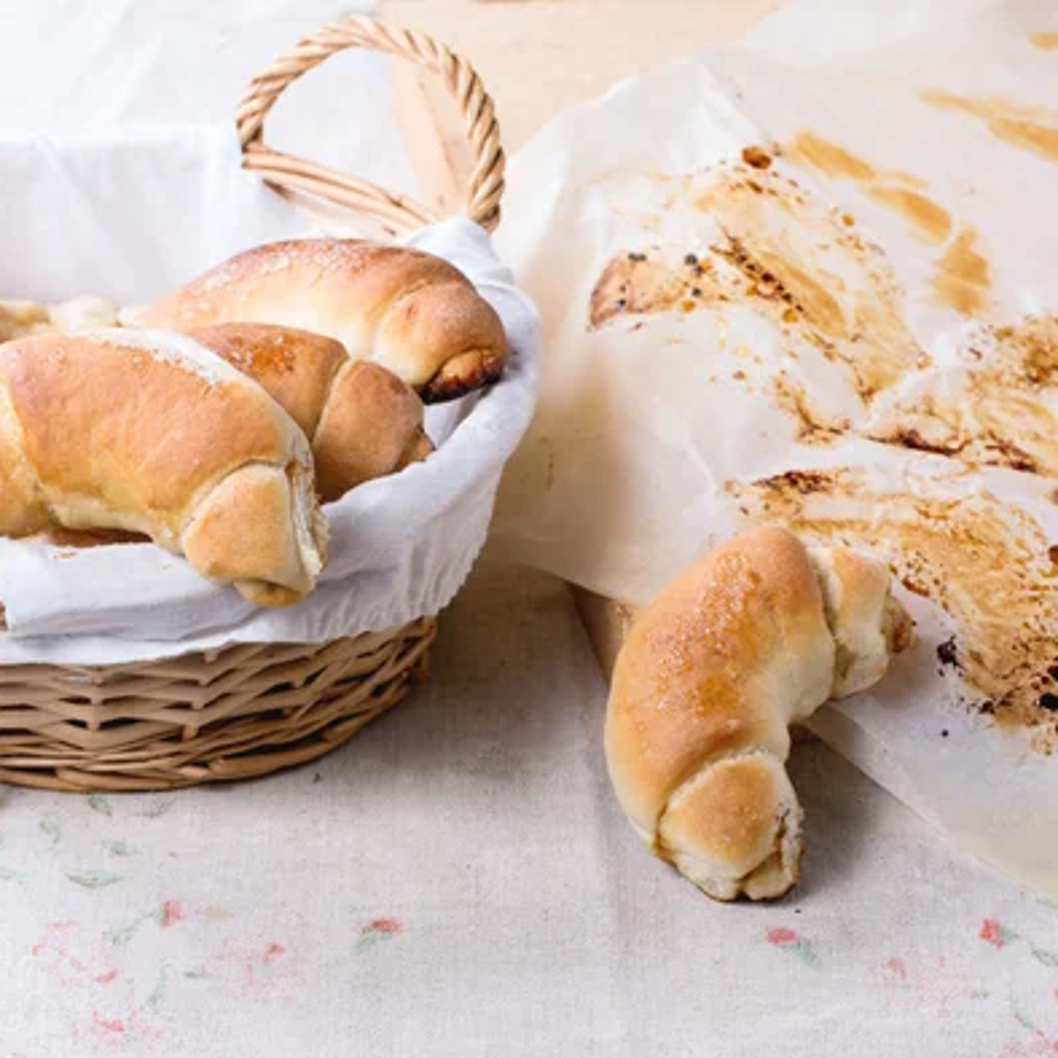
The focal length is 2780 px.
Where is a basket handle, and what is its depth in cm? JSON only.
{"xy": [347, 183], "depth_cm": 99.7}
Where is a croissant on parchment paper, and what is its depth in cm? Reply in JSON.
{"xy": [739, 702], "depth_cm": 82.7}
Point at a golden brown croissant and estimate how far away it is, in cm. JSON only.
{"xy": [135, 455], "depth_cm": 78.4}
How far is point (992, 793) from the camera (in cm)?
86.4
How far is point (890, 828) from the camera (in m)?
0.878
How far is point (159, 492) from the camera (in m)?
0.783
